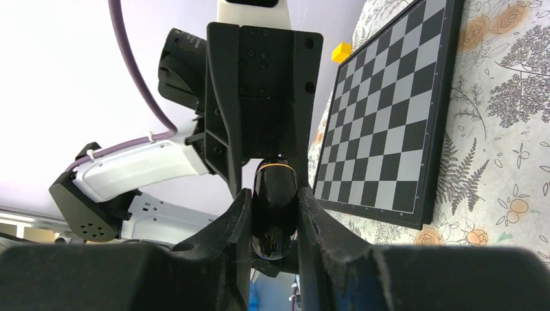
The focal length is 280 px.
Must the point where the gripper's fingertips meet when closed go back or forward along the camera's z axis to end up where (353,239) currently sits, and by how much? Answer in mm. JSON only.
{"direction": "back", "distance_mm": 70}

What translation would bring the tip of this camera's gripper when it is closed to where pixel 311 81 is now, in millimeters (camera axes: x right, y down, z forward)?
(25, -73, 50)

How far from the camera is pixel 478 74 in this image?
287mm

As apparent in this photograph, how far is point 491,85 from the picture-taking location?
0.884 ft

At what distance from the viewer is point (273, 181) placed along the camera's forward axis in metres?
0.134

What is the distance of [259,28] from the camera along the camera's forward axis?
20.2cm

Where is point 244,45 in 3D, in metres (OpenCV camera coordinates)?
(-0.024, -0.083, 0.204)

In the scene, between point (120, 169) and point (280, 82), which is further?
point (120, 169)

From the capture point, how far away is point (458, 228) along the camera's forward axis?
265 millimetres

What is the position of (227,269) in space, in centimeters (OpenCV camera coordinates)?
(-1.2, 2.6, 6.5)

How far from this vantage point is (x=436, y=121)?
30.0 centimetres

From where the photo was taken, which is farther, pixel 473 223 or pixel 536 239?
pixel 473 223

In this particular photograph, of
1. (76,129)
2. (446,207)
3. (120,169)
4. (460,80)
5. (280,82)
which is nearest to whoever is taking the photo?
(280,82)

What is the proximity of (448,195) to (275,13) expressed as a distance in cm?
24.1

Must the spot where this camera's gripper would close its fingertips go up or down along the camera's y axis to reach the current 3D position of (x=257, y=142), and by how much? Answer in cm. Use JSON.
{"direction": "up", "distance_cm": 3.1}

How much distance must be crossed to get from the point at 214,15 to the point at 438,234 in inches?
24.52

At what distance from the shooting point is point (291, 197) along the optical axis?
0.431 ft

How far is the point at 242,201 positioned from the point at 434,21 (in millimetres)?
362

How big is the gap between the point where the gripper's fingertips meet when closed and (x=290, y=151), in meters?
0.050

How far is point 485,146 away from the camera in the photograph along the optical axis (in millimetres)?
260

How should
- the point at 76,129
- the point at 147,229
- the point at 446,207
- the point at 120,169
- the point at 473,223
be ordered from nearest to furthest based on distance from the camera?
the point at 473,223 < the point at 446,207 < the point at 120,169 < the point at 147,229 < the point at 76,129

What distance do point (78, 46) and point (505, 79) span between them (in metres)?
0.781

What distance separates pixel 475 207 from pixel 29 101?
88.8 cm

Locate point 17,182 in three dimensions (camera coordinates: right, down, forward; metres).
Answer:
(-0.675, 0.061, 0.719)

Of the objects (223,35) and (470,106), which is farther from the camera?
(470,106)

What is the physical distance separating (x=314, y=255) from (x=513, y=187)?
24.0 cm

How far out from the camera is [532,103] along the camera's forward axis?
9.00 inches
